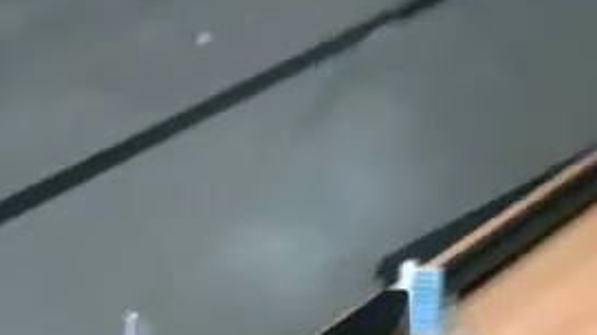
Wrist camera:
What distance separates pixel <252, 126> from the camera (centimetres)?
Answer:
About 187.3 centimetres
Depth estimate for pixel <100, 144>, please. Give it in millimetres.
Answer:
About 1905 millimetres
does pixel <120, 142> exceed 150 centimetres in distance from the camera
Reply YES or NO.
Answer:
YES
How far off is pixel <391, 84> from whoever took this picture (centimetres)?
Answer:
About 190.9 centimetres
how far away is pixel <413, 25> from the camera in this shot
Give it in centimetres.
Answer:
About 207.7 centimetres
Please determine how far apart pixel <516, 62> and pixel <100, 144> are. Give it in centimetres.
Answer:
About 109.2 centimetres
